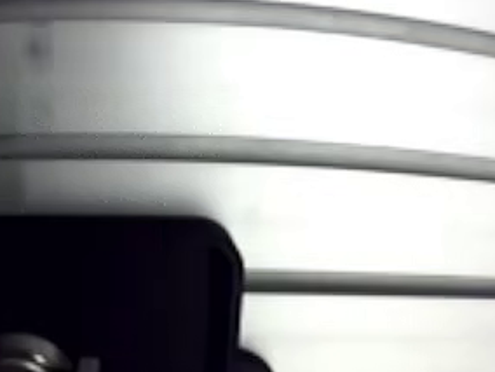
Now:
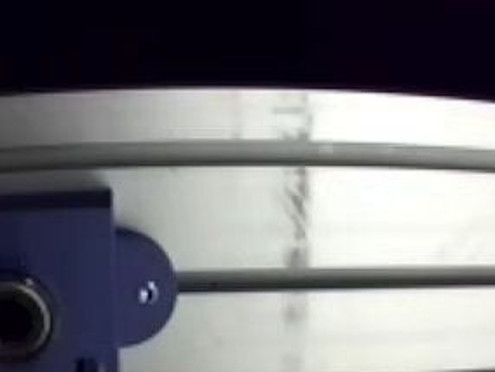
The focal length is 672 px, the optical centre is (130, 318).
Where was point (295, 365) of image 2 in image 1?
[44, 114]
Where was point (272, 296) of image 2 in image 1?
[11, 27]
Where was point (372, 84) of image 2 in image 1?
out of view
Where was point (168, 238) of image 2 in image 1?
out of view
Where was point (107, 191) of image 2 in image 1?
out of view
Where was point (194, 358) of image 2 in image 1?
out of view
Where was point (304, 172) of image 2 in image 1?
out of view
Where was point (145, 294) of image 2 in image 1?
out of view
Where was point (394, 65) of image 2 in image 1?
out of view
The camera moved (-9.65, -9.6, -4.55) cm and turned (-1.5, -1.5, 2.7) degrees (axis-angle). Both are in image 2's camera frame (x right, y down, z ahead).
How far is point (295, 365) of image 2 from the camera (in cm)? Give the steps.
Match in image 1: (44, 114)
Lens distortion: too large to triangulate
Estimated depth ≈ 27.1 cm
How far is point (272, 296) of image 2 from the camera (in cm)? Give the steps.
Match in image 1: (11, 27)
Lens distortion: too large to triangulate
Estimated depth ≈ 25.8 cm
